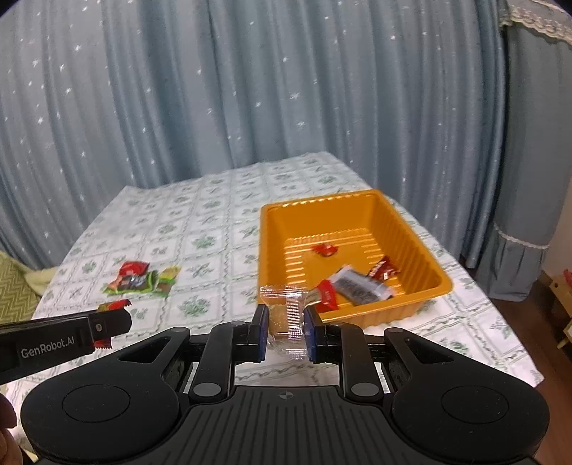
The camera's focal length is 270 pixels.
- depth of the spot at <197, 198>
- 28.3 inches.
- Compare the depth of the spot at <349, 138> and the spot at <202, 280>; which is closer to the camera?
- The spot at <202, 280>.
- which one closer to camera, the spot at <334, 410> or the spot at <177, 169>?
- The spot at <334, 410>.
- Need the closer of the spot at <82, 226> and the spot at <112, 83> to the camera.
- The spot at <112, 83>.
